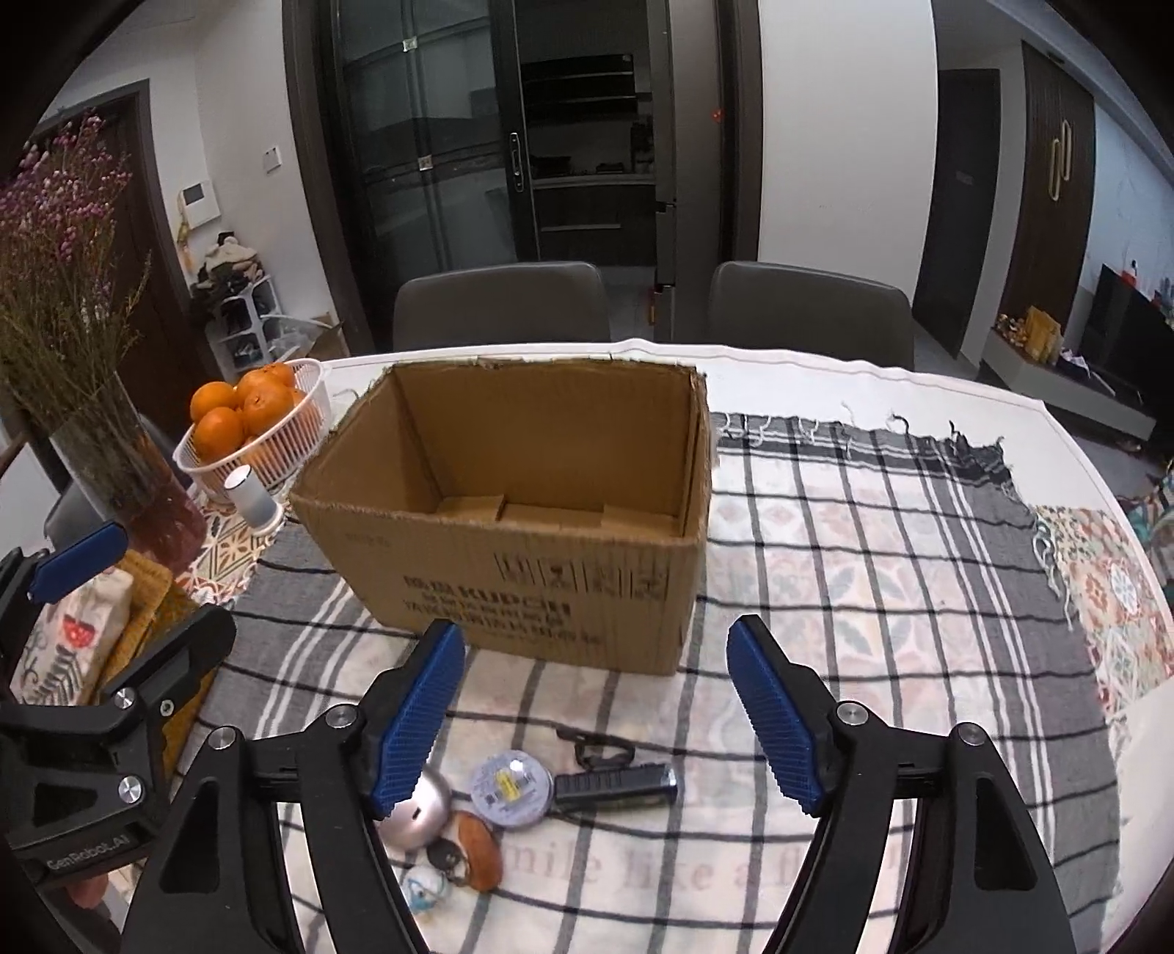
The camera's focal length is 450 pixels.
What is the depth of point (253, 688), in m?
0.280
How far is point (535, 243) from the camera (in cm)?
135.3
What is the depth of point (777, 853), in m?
0.194
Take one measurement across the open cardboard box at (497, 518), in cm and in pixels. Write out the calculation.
Real size ≈ 20.4 cm
Endpoints: (486, 648), (513, 355)
Size in the image = √((513 − 486)² + (648 − 355)²) = 294 px
